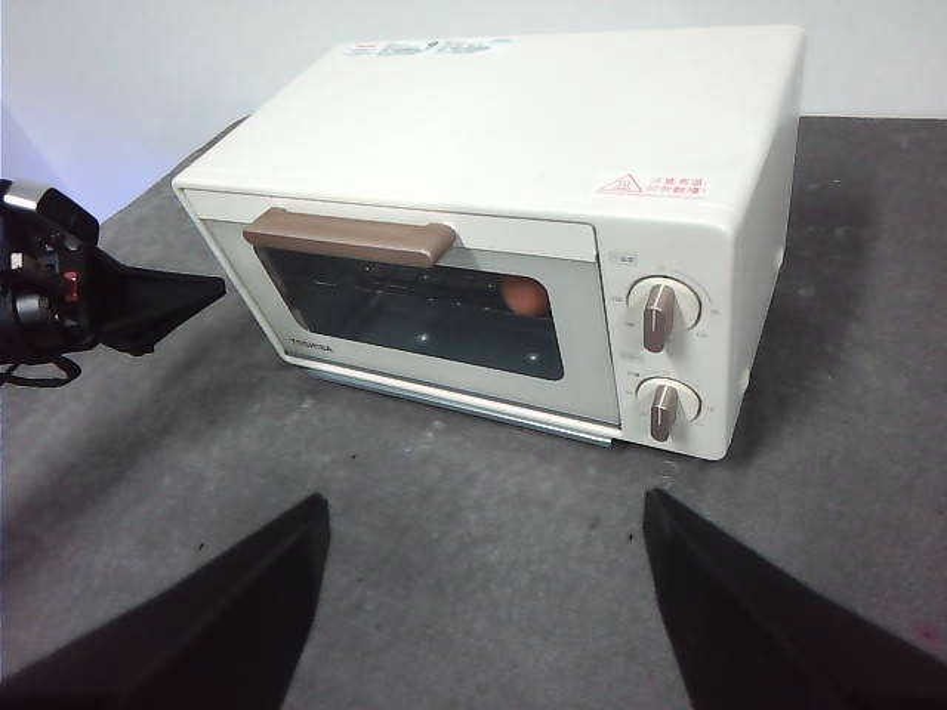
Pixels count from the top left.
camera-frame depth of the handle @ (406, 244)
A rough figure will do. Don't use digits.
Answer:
Fourteen inches
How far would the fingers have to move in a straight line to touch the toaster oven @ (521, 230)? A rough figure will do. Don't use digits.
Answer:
Nine inches
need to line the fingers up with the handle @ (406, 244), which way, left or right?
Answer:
Left
